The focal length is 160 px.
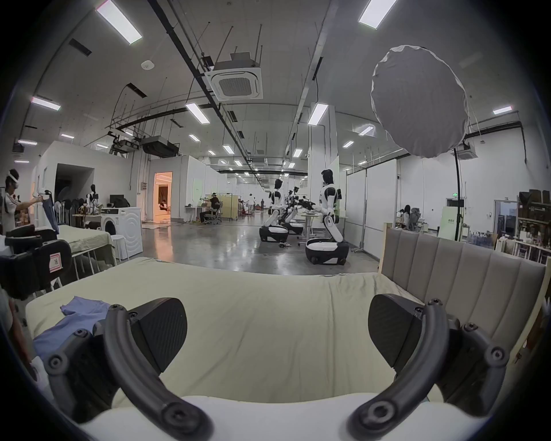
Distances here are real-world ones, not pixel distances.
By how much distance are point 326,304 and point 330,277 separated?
335 millimetres

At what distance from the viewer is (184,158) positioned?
249.27 inches

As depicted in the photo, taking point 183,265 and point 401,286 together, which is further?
point 183,265

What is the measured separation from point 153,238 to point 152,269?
351.5 cm

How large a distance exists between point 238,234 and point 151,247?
2.539 meters

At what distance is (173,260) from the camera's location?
2328 millimetres

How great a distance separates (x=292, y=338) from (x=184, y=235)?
4640 millimetres

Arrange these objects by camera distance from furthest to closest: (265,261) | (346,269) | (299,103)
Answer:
1. (299,103)
2. (265,261)
3. (346,269)

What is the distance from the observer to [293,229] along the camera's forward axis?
497.8 centimetres

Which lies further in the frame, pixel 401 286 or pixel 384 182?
pixel 384 182

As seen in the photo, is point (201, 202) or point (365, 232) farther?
point (201, 202)

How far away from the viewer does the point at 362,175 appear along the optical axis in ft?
10.503

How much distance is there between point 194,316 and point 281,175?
806.0 cm

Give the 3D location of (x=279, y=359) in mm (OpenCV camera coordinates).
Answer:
(11, 416, 378)

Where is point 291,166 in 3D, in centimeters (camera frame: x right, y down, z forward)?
(79.9, -274.5, 800.8)

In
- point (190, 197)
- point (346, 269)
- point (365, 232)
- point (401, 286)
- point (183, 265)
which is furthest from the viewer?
point (190, 197)

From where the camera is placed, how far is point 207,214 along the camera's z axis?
6.528 meters

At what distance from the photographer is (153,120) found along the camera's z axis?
5213 millimetres

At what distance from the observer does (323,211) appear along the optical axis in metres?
2.396

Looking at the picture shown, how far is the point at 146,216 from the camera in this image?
6240mm

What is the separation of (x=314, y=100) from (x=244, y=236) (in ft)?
18.798

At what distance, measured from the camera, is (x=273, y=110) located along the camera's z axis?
6.060 m

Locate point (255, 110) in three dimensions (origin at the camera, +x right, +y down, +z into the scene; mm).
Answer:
(-883, -4826, 6087)
